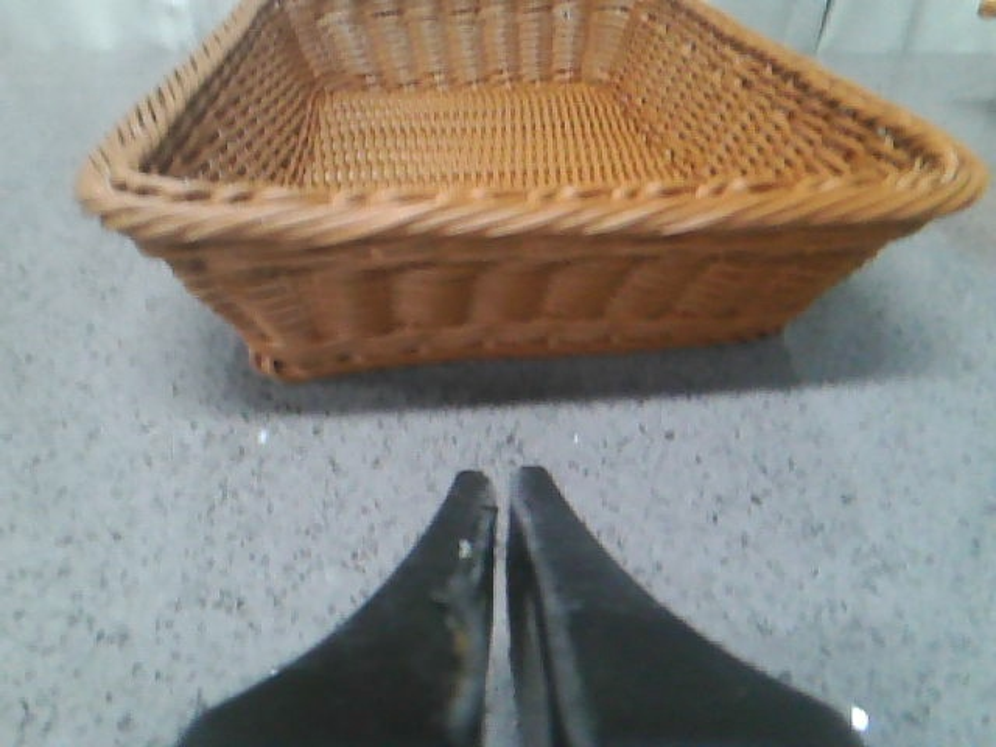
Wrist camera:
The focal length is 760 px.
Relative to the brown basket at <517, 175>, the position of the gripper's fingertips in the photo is lower.
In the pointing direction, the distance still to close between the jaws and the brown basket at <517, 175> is 27 cm.
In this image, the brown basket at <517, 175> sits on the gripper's right.
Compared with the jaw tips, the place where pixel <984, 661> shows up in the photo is lower.
